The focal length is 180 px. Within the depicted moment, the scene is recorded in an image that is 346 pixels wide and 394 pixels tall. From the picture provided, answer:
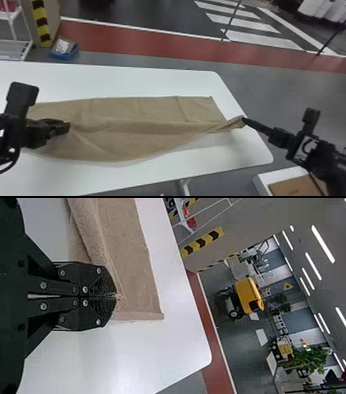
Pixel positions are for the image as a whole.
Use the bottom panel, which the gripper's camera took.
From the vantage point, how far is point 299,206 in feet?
6.74

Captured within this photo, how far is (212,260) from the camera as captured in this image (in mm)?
2808

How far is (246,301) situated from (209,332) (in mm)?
1507

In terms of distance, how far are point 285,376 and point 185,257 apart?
7065 millimetres

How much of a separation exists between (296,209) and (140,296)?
2.51 meters

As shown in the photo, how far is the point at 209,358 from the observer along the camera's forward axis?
555 mm

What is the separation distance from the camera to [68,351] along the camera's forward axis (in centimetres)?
24.1

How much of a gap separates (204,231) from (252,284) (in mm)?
2116

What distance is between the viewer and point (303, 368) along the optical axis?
6.92 m

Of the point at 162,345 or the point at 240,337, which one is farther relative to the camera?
the point at 240,337

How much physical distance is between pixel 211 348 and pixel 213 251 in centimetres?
141.1

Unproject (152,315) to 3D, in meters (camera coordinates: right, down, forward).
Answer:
(-0.054, 0.046, 0.406)

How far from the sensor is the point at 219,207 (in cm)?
221.9

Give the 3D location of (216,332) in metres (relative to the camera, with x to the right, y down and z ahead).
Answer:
(0.699, 0.633, 3.024)

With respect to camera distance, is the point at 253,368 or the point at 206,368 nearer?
the point at 206,368

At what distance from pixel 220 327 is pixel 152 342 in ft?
10.07

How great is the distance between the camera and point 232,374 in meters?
2.91

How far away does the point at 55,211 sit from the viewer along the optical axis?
0.31 m

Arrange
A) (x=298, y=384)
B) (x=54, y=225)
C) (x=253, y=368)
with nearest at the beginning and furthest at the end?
(x=54, y=225) → (x=253, y=368) → (x=298, y=384)

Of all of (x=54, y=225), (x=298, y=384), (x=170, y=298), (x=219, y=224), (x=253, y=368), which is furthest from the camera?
(x=298, y=384)

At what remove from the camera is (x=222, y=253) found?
269.5 cm

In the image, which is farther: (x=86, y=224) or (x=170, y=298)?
(x=170, y=298)

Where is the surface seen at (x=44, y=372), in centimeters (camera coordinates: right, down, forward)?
(-15.9, 9.3, 21.3)
